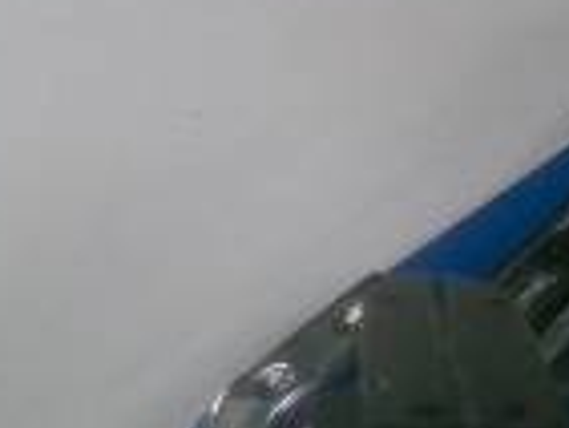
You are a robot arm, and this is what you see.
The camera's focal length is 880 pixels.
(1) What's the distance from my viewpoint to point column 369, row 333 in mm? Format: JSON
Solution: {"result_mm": 94}
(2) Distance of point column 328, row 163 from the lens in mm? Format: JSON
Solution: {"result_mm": 192}
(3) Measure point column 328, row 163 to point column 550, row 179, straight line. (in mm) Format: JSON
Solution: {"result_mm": 49}
